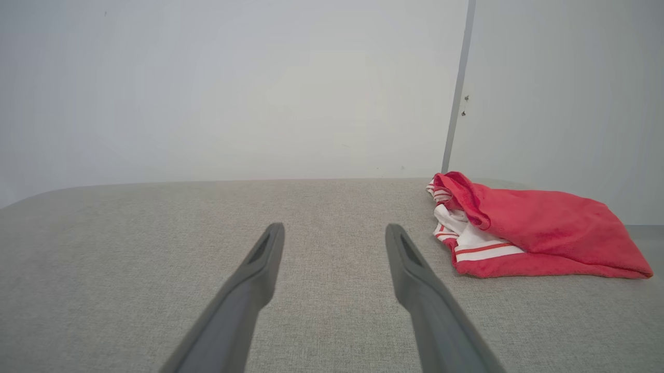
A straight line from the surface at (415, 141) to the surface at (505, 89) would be 241 mm long.
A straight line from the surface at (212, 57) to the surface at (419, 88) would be 469 mm long.
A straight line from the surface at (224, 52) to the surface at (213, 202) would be 354 mm long.
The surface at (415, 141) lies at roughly 637 mm from the camera.
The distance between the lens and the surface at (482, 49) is 554 mm.
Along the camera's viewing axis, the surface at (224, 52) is 550 mm out.
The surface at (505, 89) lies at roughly 597 mm from the camera.
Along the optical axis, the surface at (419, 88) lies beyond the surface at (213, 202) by 176 mm.
